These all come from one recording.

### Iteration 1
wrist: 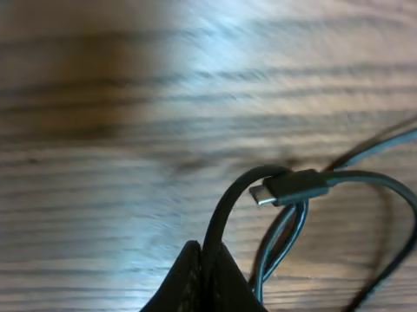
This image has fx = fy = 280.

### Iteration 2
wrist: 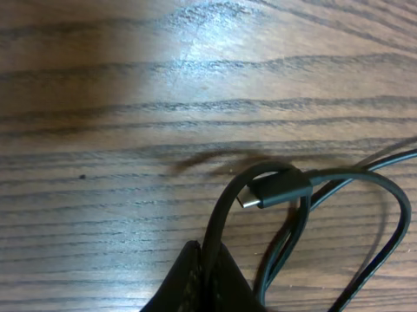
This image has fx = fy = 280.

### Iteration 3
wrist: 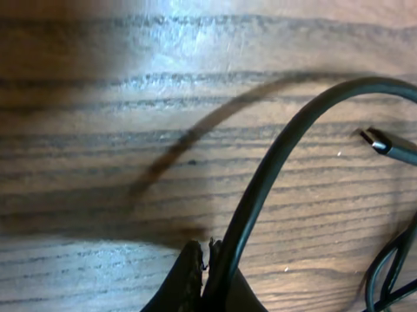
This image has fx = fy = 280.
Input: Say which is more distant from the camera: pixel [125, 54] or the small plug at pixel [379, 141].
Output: The small plug at pixel [379, 141] is further.
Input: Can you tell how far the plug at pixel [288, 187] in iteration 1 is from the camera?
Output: It's 10.7 cm away.
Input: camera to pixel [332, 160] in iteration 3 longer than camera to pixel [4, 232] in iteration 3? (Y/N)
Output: Y
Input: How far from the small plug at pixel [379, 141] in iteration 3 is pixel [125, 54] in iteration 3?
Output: My estimate is 10.1 cm.
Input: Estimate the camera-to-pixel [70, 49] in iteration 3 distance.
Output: 6.3 cm or so.
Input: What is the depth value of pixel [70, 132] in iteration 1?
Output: It's roughly 10.4 cm from the lens.
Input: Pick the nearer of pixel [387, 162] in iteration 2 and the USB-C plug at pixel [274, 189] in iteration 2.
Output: The USB-C plug at pixel [274, 189] in iteration 2, I think.
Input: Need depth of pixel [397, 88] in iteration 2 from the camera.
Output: 13.3 cm from the camera.
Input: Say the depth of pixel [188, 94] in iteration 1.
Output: Maybe 10.9 cm.
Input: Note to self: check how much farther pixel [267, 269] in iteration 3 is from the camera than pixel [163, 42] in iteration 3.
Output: Around 5.4 cm deeper.
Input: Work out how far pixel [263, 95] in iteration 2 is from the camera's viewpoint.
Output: About 11.7 cm.
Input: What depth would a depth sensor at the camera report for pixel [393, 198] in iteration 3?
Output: Pixel [393, 198] in iteration 3 sits about 13.9 cm away.
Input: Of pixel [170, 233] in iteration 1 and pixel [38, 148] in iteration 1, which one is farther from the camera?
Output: I think pixel [170, 233] in iteration 1.
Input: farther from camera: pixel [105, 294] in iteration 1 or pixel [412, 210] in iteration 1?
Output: Pixel [412, 210] in iteration 1, I'd say.
